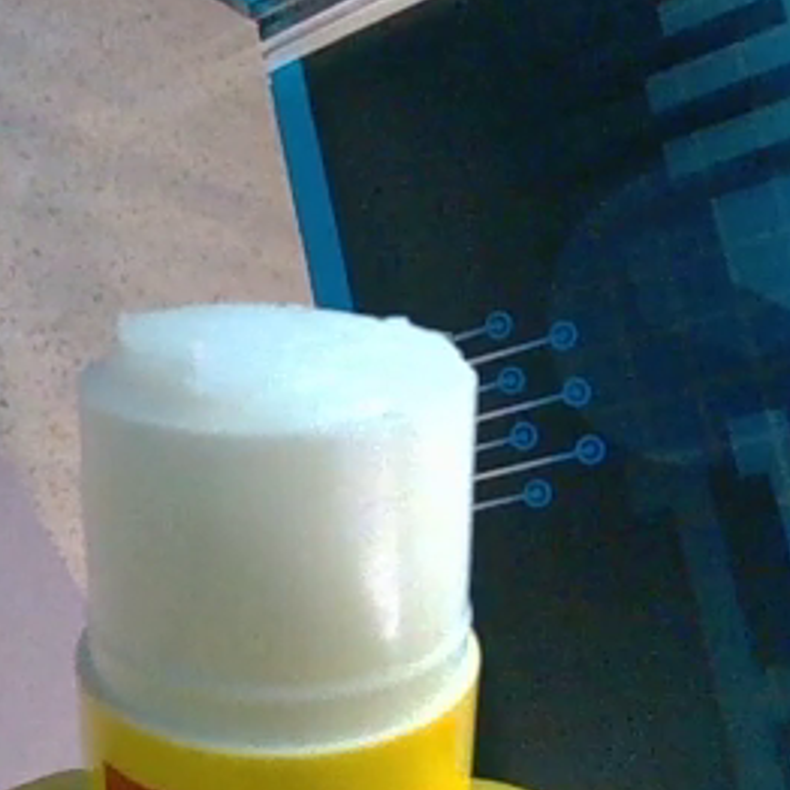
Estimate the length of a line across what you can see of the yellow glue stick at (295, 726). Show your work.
Physical span ≈ 2.3 cm
Opposite edges: (88, 726), (471, 726)
Apparent span = 471 - 88 = 383 px
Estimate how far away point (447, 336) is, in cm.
77.9
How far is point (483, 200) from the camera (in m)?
0.771
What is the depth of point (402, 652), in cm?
6.5
